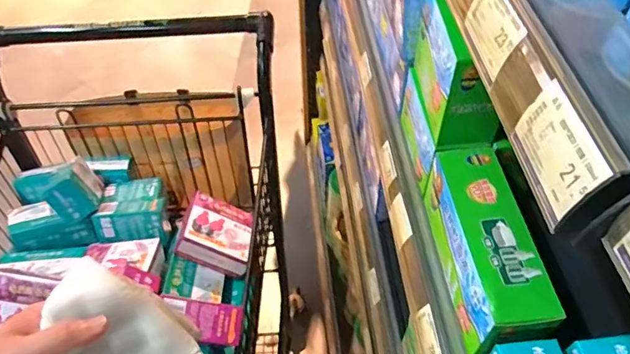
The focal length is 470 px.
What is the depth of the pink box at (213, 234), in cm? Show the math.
Opposite edges: (182, 222), (250, 250)
True span: about 11.8 cm
Span in pixels = sqrt((250 - 182)^2 + (250 - 222)^2) = 74 px
Distance = focal length * true span / span in pixels = 470 * 11.8 / 74 = 74.9 cm
